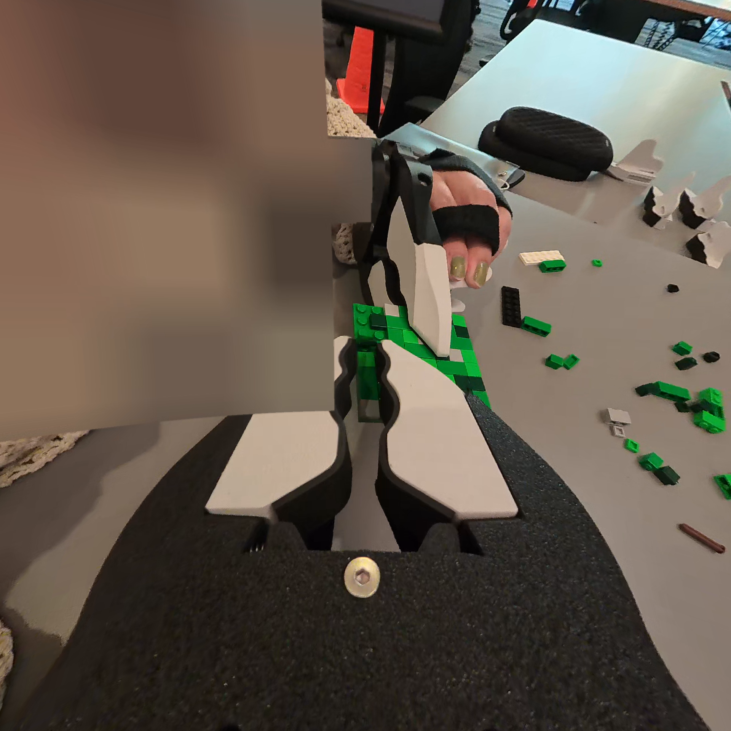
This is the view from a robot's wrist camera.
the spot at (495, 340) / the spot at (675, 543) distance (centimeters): 18.0
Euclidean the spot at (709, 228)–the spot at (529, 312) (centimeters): 40.3
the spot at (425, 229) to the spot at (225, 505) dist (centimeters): 14.6
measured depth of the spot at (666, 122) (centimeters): 66.8
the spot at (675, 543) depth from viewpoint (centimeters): 20.1
